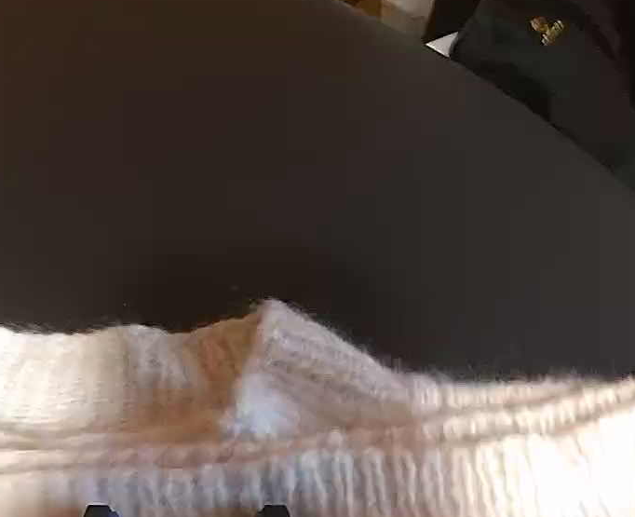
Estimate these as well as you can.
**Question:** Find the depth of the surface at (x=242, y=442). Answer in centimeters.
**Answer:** 13.4 cm

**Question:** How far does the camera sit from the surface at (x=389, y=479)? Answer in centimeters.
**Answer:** 12.8 cm

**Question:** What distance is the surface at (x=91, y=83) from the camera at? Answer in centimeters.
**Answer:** 28.0 cm

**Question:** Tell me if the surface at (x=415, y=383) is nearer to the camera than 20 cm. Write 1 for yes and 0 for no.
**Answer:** 1

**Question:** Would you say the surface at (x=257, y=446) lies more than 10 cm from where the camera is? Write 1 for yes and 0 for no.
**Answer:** 1

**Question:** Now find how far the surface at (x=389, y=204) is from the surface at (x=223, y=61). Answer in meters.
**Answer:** 0.130 m

